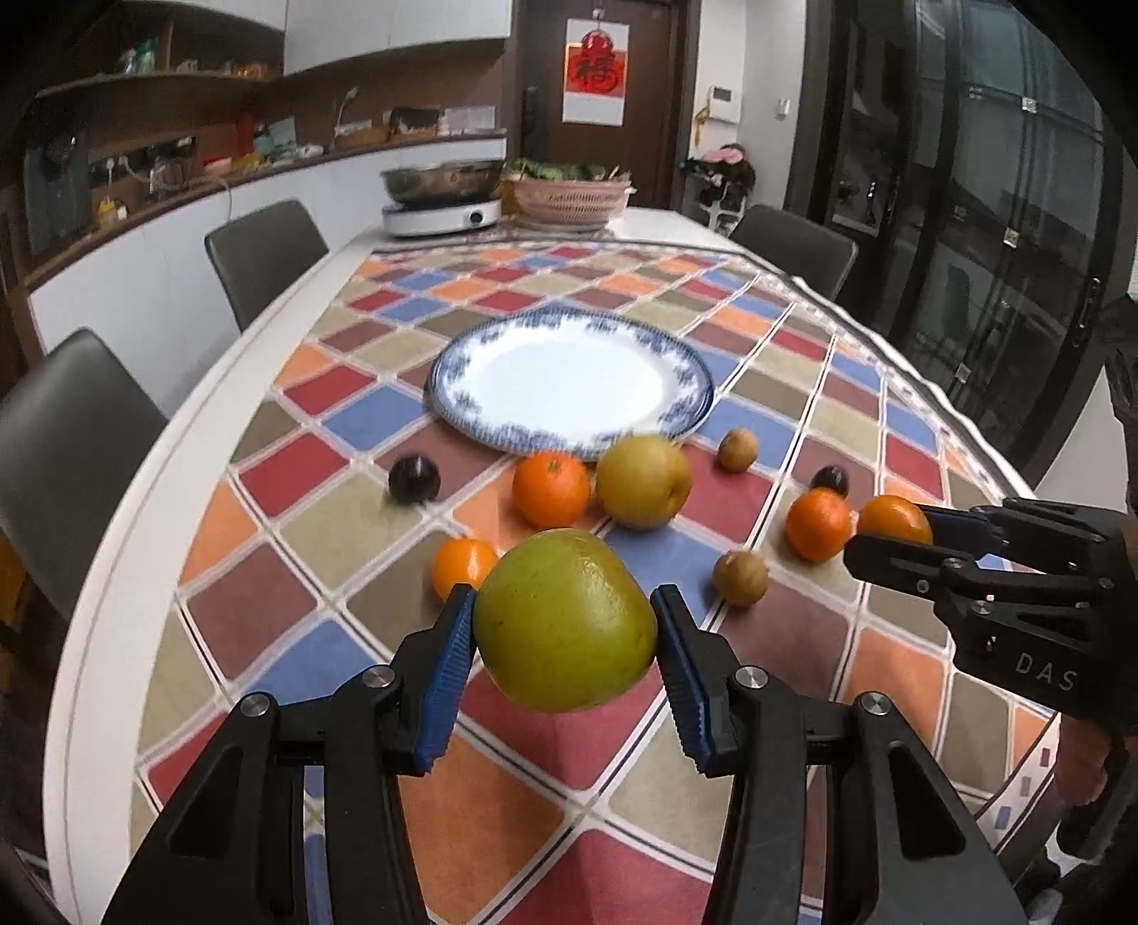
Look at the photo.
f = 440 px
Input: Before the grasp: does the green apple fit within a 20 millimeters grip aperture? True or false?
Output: false
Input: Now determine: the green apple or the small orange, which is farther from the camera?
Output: Of the two, the green apple and the small orange, the farther is the small orange.
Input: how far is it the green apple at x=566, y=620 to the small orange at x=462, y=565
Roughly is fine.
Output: As the crow flies, the green apple to the small orange is 101 millimeters.
